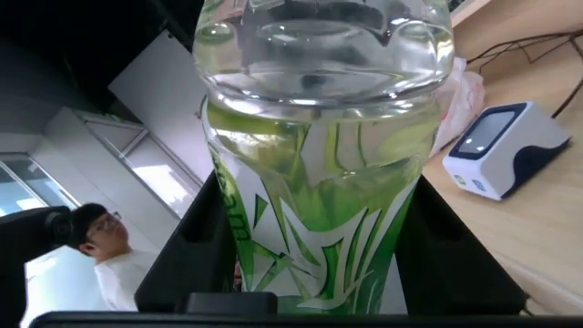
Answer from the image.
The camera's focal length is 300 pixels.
the point at column 530, row 112 camera range ... 37.3 cm
the scanner seen at column 506, row 150 range from camera ... 37.8 cm
point-to-point distance the scanner seen at column 506, row 150–the point at column 501, row 183 ... 4.2 cm
distance from the point at column 498, row 178 to the point at column 535, row 245 ... 10.1 cm
farthest of the point at column 535, row 245 and the point at column 498, row 178 ... The point at column 498, row 178
